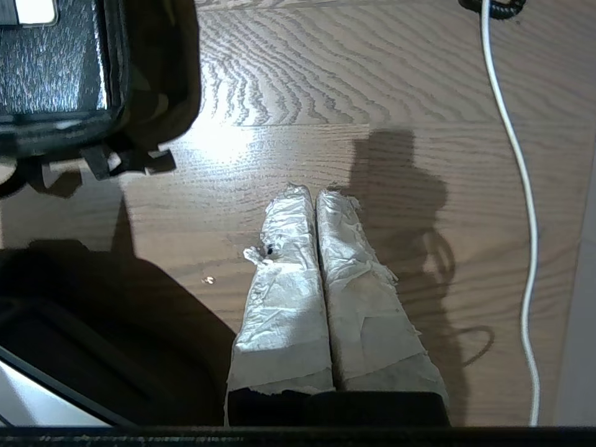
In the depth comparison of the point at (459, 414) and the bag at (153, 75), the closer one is the bag at (153, 75).
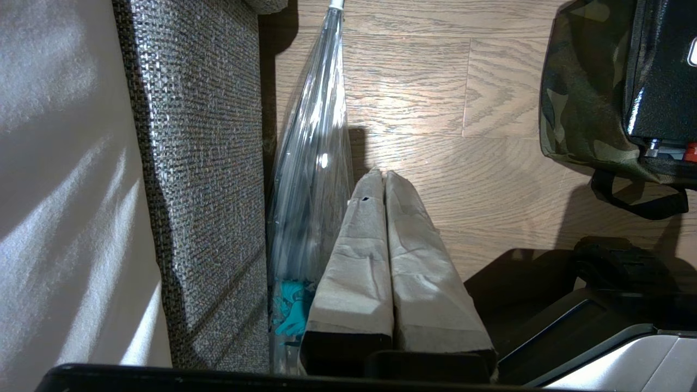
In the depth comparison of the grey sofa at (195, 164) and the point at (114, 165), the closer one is the point at (114, 165).
